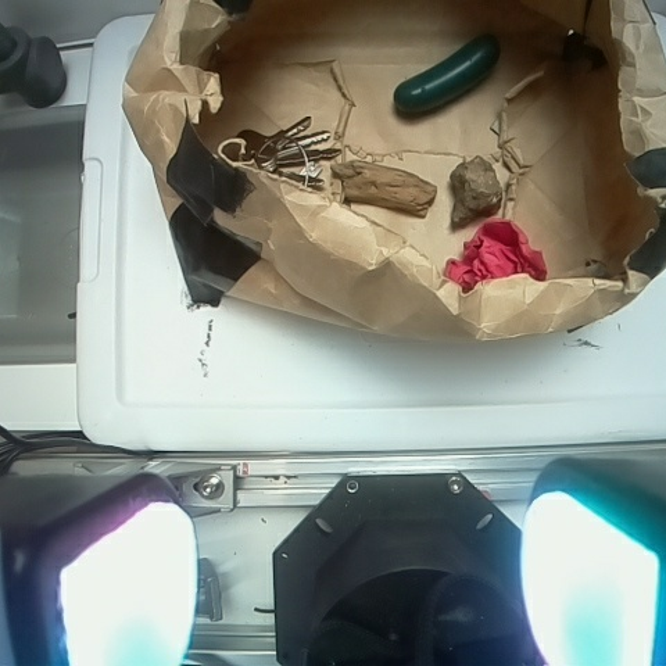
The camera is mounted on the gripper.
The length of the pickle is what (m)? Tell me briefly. I'd guess 0.080 metres.
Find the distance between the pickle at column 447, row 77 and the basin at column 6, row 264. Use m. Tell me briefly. Around 0.315 metres.
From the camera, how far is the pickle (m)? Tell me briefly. 0.280 metres, roughly.
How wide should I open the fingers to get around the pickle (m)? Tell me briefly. About 0.026 metres, judging by the image.
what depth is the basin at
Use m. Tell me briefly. About 0.295 metres from the camera.
